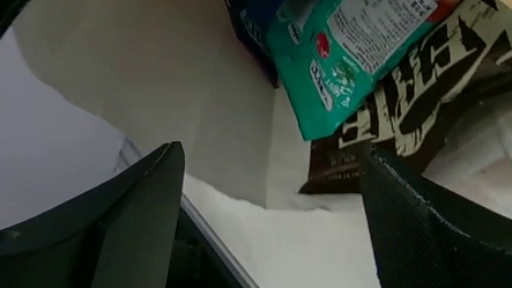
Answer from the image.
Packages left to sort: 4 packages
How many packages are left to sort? There are 4 packages left to sort.
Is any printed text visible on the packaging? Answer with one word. Yes
Project the fingertip-to-chip bag at (449, 102) vector onto the approach axis: how long is it? I need it in centimetres. Just the number. 5.6
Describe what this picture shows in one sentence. Two dark gripper fingers reach toward a pale surface where a teal package and a brown package with large cream lettering lie close together.
